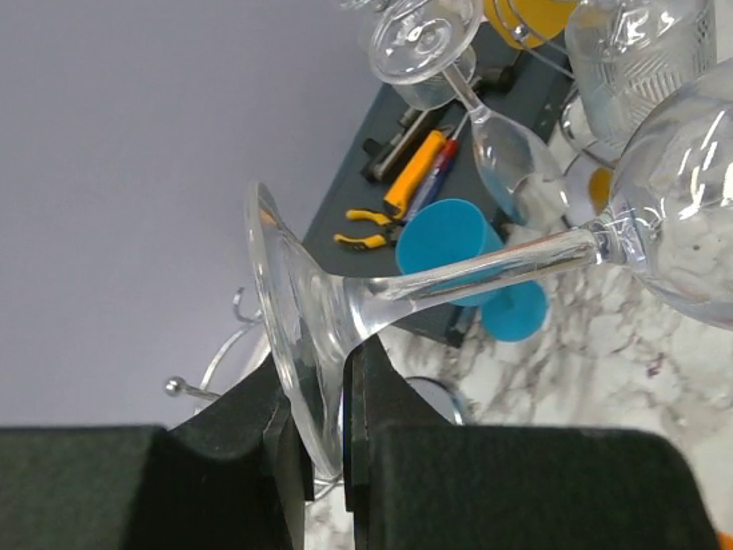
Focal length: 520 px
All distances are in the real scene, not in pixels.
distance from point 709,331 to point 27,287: 0.676 meters
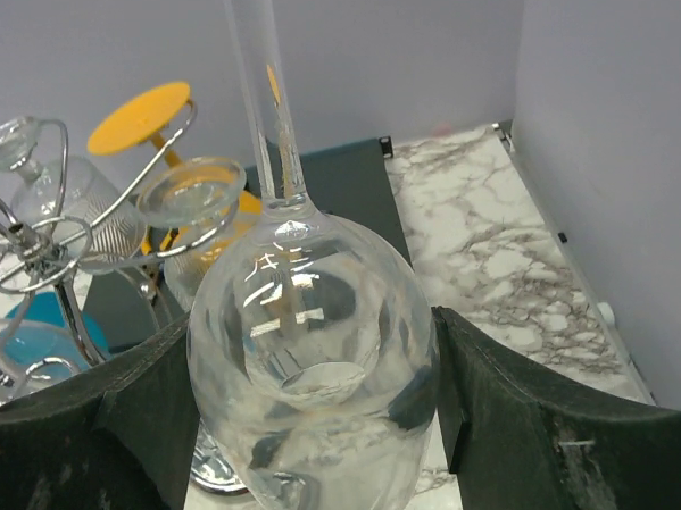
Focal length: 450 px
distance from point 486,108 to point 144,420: 0.739 meters
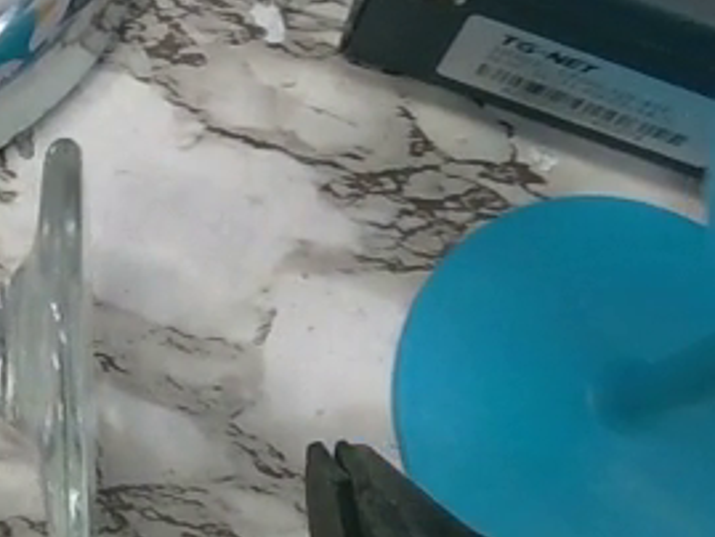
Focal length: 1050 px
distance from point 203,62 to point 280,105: 0.016 meters
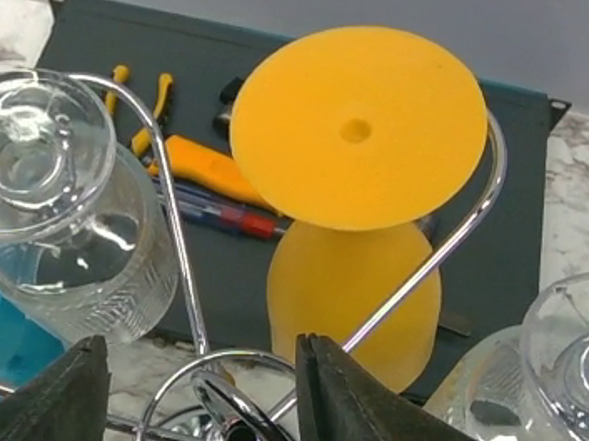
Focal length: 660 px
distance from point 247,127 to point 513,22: 0.451 meters
